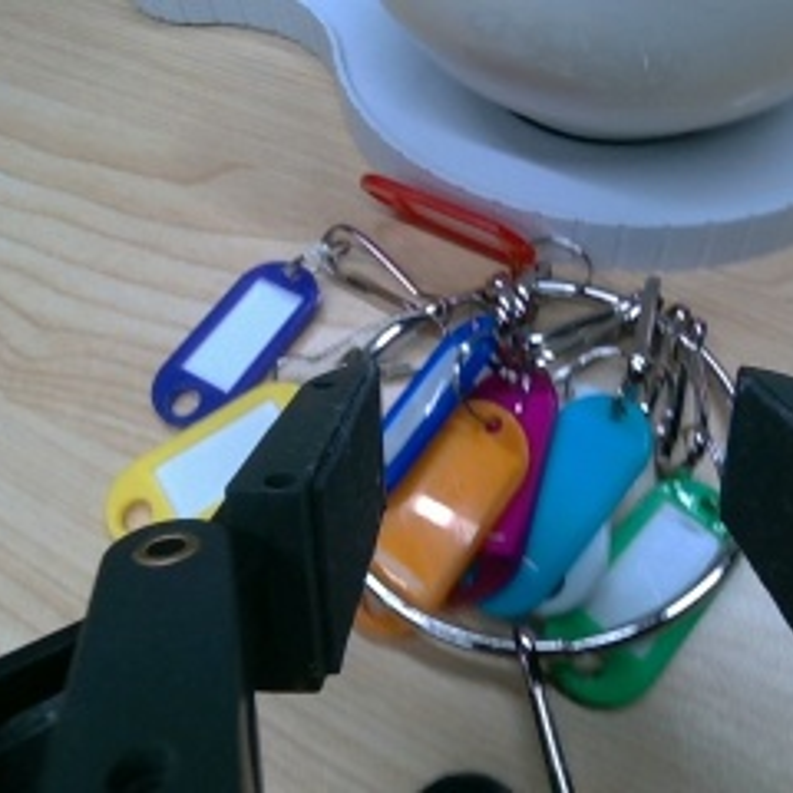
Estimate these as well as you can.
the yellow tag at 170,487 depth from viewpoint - 0.143 m
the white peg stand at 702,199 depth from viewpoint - 0.169 m
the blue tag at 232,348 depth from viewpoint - 0.162 m
